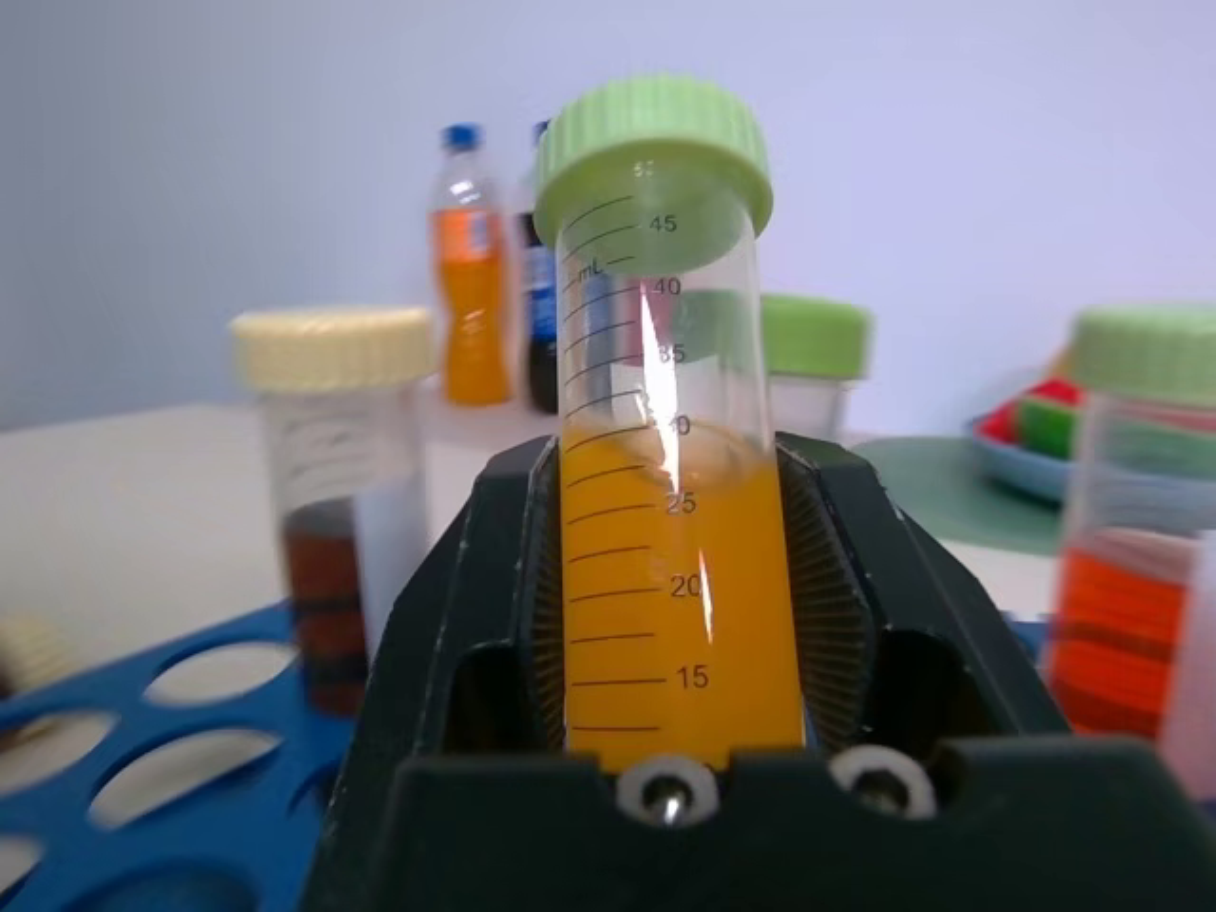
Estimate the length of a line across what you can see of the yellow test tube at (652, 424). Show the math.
Real size ≈ 2.6 cm
Edge pixels: (561, 429), (768, 418)
Apparent size = √((768 - 561)² + (429 - 418)²) = 207 px
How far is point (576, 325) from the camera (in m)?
0.099
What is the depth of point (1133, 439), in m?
0.113
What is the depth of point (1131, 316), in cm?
11.3
